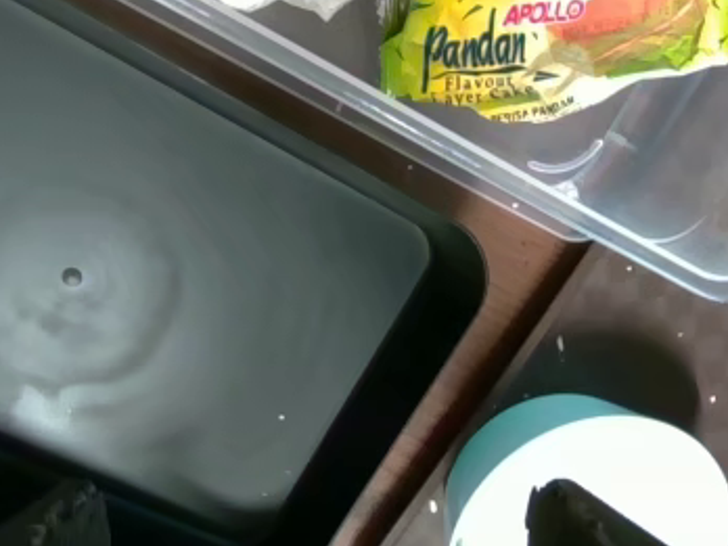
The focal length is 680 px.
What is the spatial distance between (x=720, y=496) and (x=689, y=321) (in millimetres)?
75

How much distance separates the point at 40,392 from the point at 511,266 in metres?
0.20

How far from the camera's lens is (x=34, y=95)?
0.24 m

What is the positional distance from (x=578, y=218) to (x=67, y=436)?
8.65 inches

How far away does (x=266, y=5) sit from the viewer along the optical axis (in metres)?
0.24

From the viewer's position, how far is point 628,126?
0.28 meters

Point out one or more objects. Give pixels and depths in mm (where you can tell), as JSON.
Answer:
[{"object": "black tray", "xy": [59, 275], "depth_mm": 259}, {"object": "clear tub", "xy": [687, 212]}, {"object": "yellow-green wrapper", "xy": [559, 24], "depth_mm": 256}, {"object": "white bowl", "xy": [662, 484], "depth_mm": 298}]

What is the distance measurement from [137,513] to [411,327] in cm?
14.4

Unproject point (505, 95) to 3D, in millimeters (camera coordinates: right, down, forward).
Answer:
(51, -65, 254)

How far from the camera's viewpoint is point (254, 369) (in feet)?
0.93

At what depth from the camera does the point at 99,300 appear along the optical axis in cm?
26.4

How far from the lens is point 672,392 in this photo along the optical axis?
322 millimetres

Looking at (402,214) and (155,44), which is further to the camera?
(402,214)

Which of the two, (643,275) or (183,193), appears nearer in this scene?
(183,193)

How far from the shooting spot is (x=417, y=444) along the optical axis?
0.31 m

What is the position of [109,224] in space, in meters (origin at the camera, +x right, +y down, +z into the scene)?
(-0.099, -0.019, 0.257)

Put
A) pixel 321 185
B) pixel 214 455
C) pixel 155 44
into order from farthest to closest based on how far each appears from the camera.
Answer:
pixel 214 455 > pixel 321 185 > pixel 155 44

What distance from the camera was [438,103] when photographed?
0.827 feet
